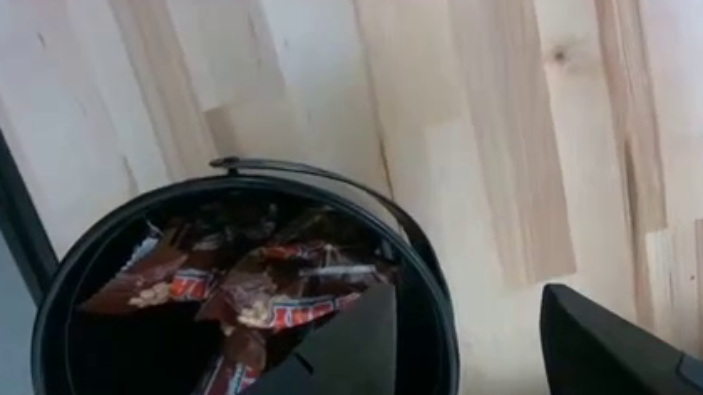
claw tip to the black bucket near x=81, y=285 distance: 6.0 inches
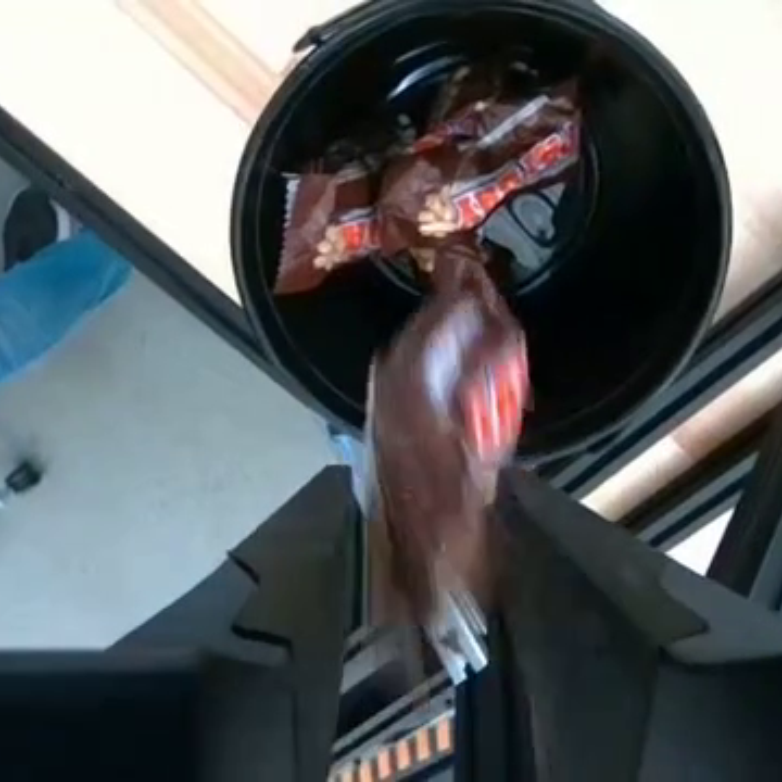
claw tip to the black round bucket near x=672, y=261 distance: 6.5 inches
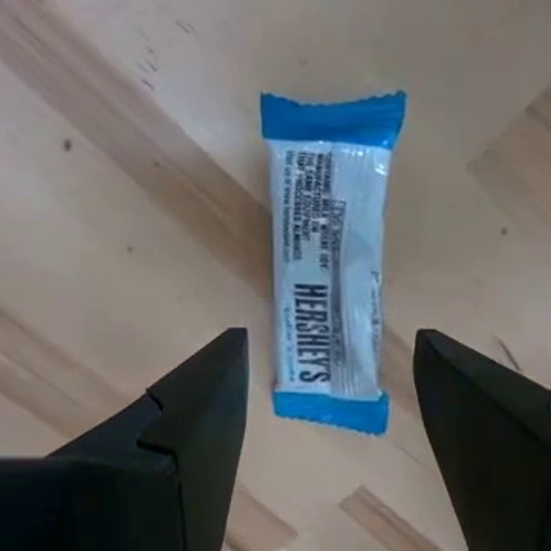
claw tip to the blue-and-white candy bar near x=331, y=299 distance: 0.9 inches
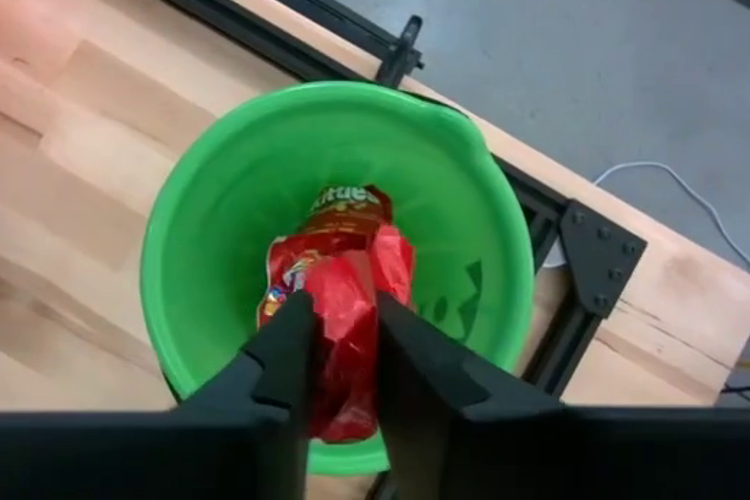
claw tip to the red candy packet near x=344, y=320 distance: 0.8 inches
